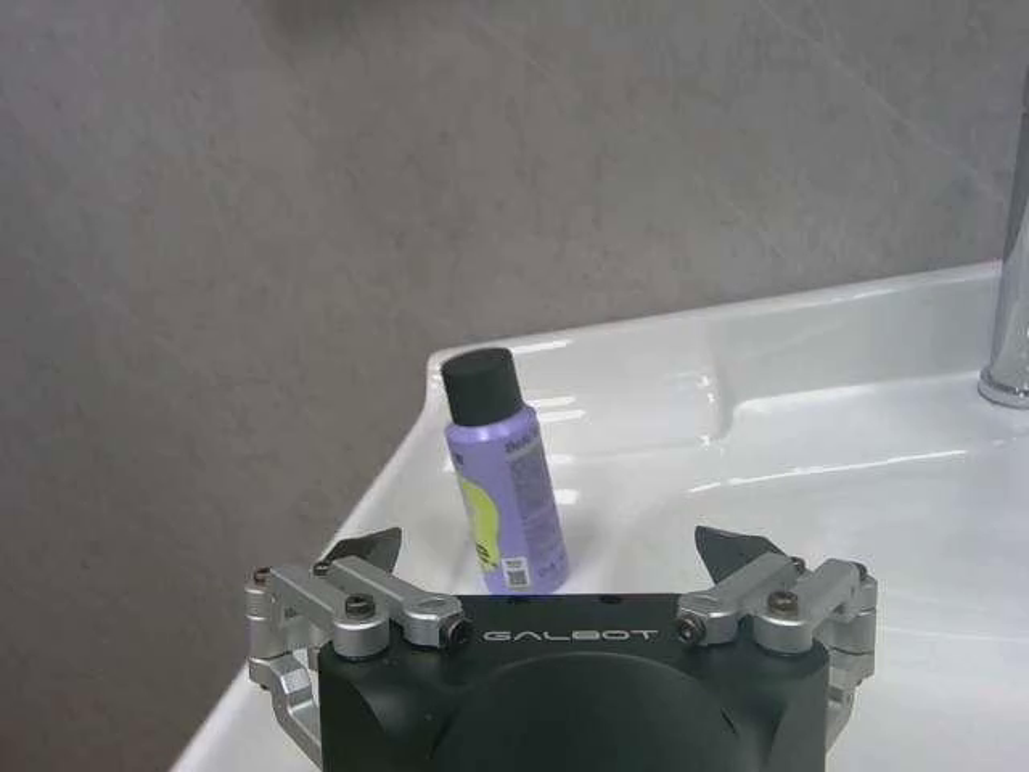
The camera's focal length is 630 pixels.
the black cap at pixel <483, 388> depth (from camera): 26.8 cm
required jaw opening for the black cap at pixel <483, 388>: 3.1 cm
